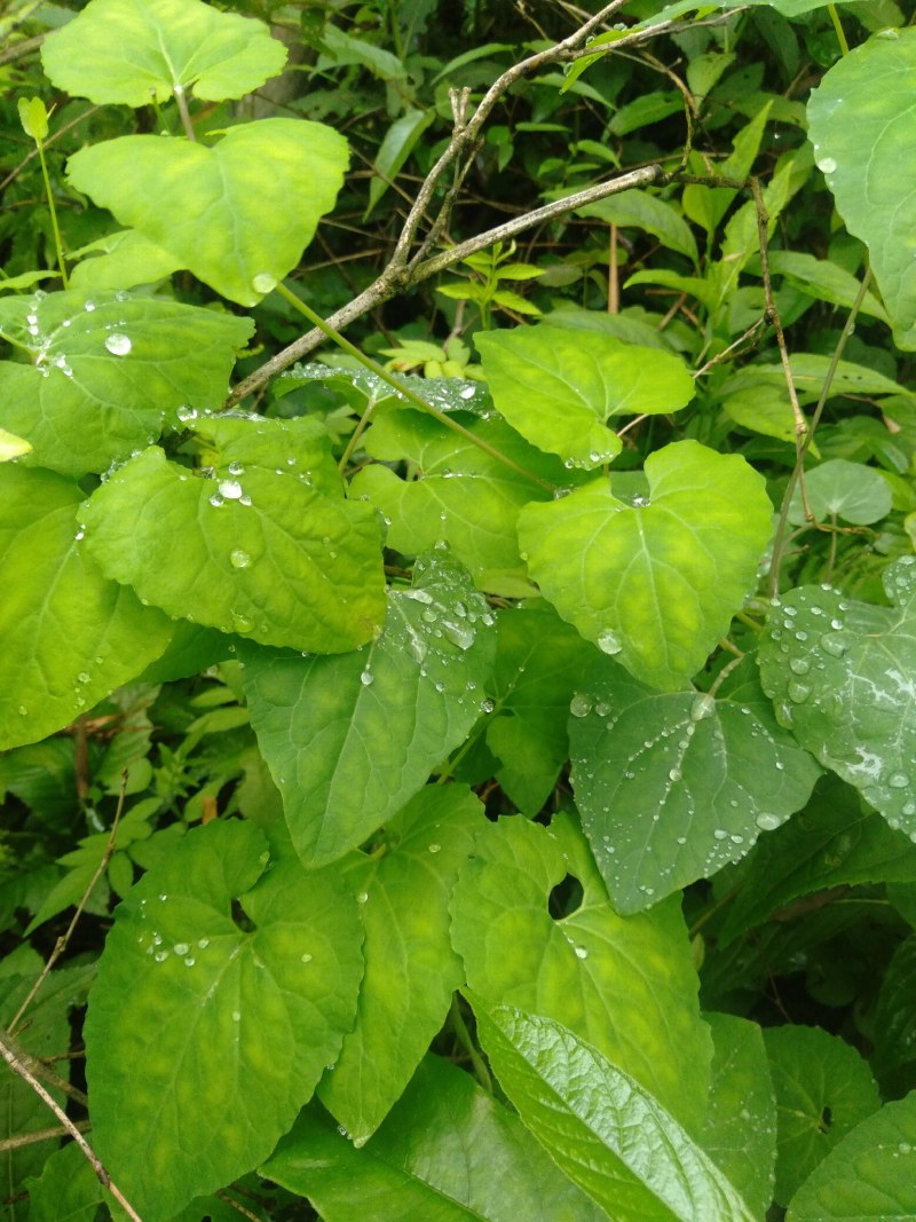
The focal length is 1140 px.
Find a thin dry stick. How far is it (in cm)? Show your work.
Location: (79, 908)
Edge pixels: (14, 1033), (126, 771)
Apparent size = sqrt((126 - 14)^2 + (1033 - 771)^2) = 285 px
Actual size ≈ 9.2 cm
Depth = focal length * actual size / apparent size = 1140 * 9.2 / 285 = 36.8 cm
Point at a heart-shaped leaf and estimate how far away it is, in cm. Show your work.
Location: (584, 959)
Edge pixels: (476, 853), (709, 1080)
Apparent size = sqrt((709 - 476)^2 + (1080 - 853)^2) = 325 px
Actual size ≈ 8.7 cm
Depth = focal length * actual size / apparent size = 1140 * 8.7 / 325 = 30.5 cm
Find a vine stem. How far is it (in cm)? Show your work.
Location: (403, 387)
Edge pixels: (276, 290), (552, 490)
Apparent size = sqrt((552 - 276)^2 + (490 - 290)^2) = 341 px
Actual size ≈ 9.1 cm
Depth = focal length * actual size / apparent size = 1140 * 9.1 / 341 = 30.4 cm
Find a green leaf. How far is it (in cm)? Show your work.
Location: (402, 955)
Edge pixels: (358, 1144), (445, 787)
Apparent size = sqrt((445 - 358)^2 + (1144 - 787)^2) = 367 px
Actual size ≈ 9.7 cm
Depth = focal length * actual size / apparent size = 1140 * 9.7 / 367 = 30.1 cm
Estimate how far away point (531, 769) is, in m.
0.35
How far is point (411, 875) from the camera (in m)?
0.32
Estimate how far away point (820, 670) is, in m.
0.31
